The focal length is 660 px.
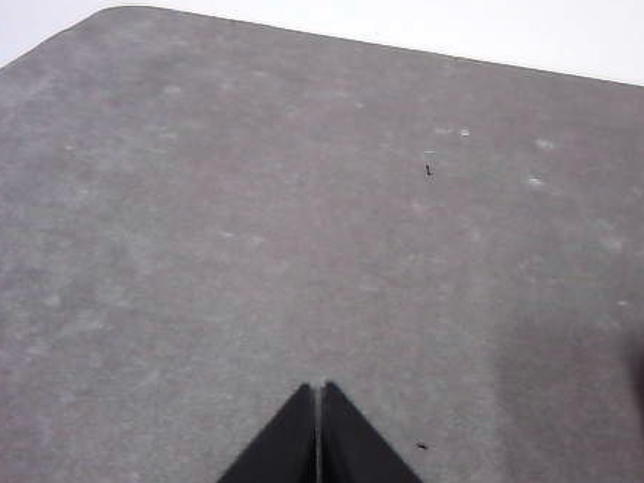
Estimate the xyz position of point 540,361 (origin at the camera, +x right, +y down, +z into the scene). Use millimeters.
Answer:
(106, 59, 323)

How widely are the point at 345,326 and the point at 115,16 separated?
1.714ft

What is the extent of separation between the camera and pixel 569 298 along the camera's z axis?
0.370 m

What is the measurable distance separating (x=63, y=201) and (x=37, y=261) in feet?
0.194

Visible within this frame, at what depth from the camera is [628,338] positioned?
0.346m

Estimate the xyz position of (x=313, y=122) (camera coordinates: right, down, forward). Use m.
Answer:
(-0.007, -0.095, 0.528)

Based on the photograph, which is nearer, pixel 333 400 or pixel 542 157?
pixel 333 400

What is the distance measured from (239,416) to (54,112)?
31.4cm

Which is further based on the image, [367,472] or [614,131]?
[614,131]

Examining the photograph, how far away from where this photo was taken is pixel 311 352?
0.308 m

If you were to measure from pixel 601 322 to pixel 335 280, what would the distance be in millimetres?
144

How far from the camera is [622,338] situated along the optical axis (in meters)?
0.346

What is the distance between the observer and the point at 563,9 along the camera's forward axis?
680mm

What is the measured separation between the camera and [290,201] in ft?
1.381

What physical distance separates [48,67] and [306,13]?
11.18 inches

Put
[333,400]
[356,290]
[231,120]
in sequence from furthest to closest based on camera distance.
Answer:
[231,120]
[356,290]
[333,400]

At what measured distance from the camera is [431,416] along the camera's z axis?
0.933 feet

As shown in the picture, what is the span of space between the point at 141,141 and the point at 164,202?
8.5cm

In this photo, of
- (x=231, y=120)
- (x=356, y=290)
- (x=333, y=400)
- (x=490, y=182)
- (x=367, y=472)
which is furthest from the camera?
(x=231, y=120)

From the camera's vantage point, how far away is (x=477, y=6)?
27.12 inches

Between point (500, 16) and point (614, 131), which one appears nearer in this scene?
point (614, 131)

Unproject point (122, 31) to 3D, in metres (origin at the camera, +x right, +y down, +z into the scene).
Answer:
(-0.200, -0.211, 0.667)

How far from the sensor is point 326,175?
0.456 meters
